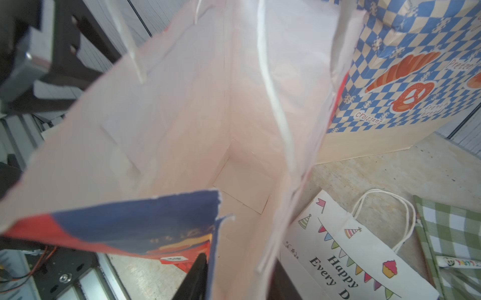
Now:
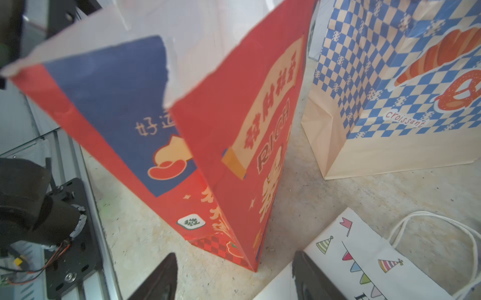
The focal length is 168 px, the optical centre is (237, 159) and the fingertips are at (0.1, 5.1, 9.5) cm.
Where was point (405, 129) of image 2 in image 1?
[368, 125]
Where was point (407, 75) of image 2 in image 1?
[374, 85]
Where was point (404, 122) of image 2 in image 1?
[368, 120]
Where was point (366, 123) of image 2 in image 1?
[341, 121]
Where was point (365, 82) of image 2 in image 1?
[342, 87]
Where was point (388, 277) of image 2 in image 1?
[351, 241]
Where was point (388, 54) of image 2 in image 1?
[362, 67]
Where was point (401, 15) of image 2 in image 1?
[375, 37]
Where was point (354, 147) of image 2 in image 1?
[329, 140]
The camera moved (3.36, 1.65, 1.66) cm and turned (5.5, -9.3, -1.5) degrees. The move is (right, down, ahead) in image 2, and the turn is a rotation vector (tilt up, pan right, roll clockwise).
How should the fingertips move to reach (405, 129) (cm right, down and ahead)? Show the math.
In image 1: (368, 125)
Lens distortion: small, but non-square pixels can throw off triangulation
Depth ≈ 21.6 cm
Right of the camera ≈ 21.6 cm
Down from the camera ≈ -3.7 cm
Offset = (right, down, depth) - fingertips = (21.6, -3.7, 21.6) - (0.1, 5.1, 9.5) = (21.5, -8.8, 12.1) cm
Would the fingertips close on that exact spot? no
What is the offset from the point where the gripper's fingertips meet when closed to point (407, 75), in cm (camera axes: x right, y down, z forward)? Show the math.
In image 1: (374, 85)
Lens distortion: small
Without the rotation = (374, 85) rotated by (-5.5, 9.3, 1.5) degrees = (422, 98)
Shift in y = 98 - 75 = 23 px
Pixels from centre = 98 - 159 = -61 px
Depth = (focal length × move down - pixels from centre × move ahead) / shift = (168 × 1.65 - (-61) × 1.66) / 23 = (277.2 - (-101.26)) / 23 = 378.46 / 23 = 16.5 cm
Right of the camera ≈ 16.7 cm
Down from the camera ≈ -7.7 cm
Offset = (right, down, depth) - fingertips = (16.7, -7.7, 16.5) - (0.1, 5.1, 9.5) = (16.6, -12.8, 7.0) cm
Would the fingertips close on that exact spot? no
